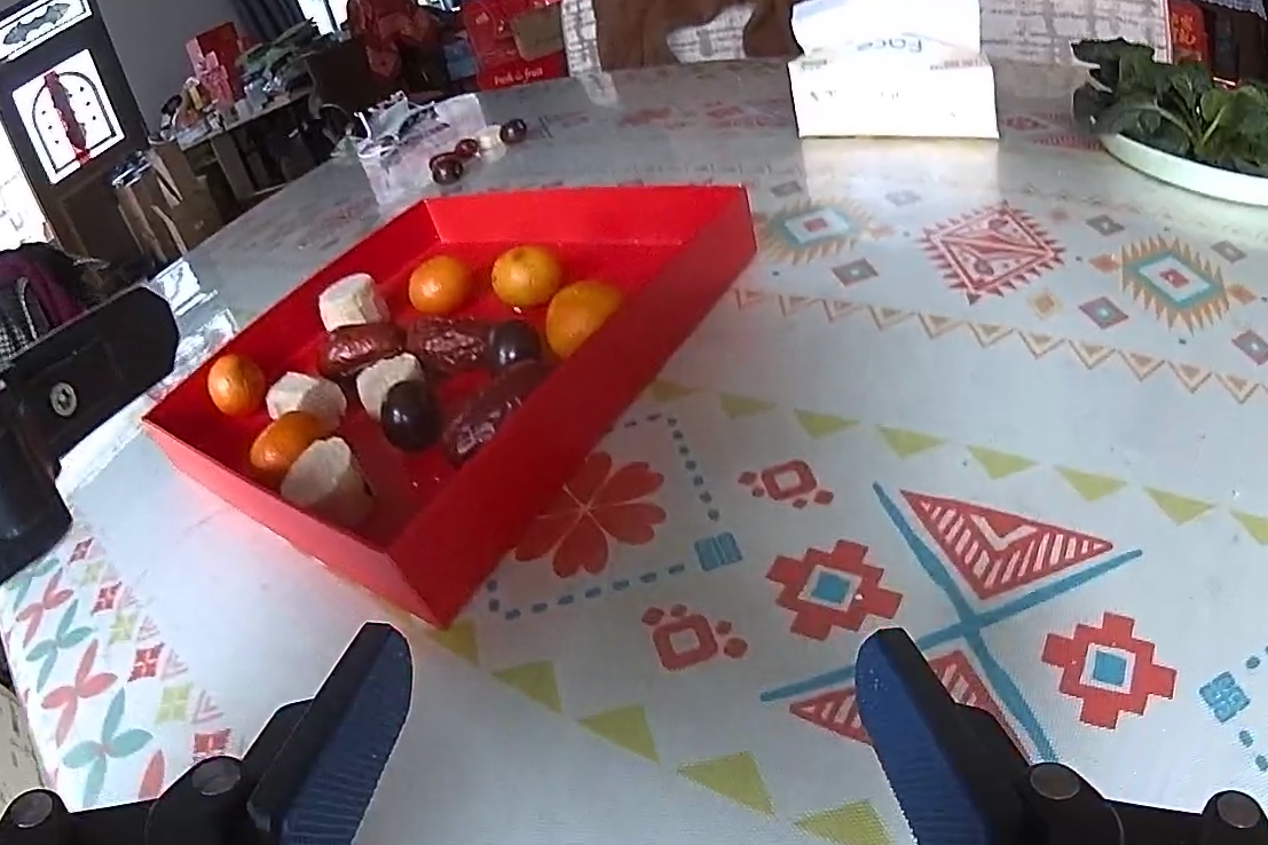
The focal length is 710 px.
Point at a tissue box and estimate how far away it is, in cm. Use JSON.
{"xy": [885, 86], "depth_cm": 39.6}
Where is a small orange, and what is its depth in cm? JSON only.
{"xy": [568, 314], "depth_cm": 27.3}
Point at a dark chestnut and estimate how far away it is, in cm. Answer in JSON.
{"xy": [409, 412], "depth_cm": 26.3}
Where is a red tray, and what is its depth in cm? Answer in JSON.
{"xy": [441, 526], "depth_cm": 19.4}
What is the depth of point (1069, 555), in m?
0.166
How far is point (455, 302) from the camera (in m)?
0.350
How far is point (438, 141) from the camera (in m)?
0.740
